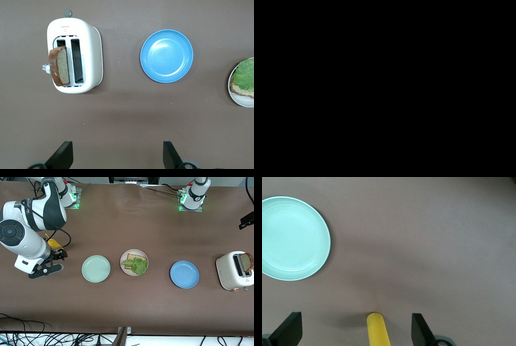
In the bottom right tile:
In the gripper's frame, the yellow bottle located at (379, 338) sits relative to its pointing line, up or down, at 18 centimeters down.
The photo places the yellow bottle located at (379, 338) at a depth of 43 centimeters.
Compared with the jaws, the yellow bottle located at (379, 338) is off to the right.
